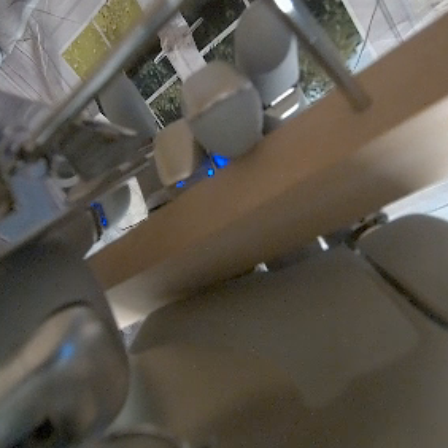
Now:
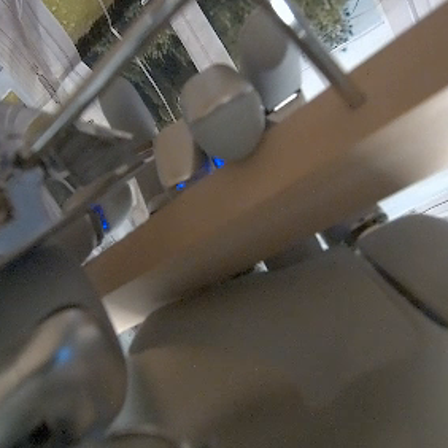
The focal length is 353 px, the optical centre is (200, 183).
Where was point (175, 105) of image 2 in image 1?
hidden
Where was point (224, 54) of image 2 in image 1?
hidden
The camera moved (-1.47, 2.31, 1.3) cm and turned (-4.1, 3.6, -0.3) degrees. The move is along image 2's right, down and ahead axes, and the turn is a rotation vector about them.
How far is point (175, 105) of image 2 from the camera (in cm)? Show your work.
Match in image 1: hidden, so can't triangulate
Estimated depth ~ 48.1 cm
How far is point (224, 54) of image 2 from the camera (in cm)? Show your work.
Match in image 1: hidden, so can't triangulate
Estimated depth ~ 40.8 cm
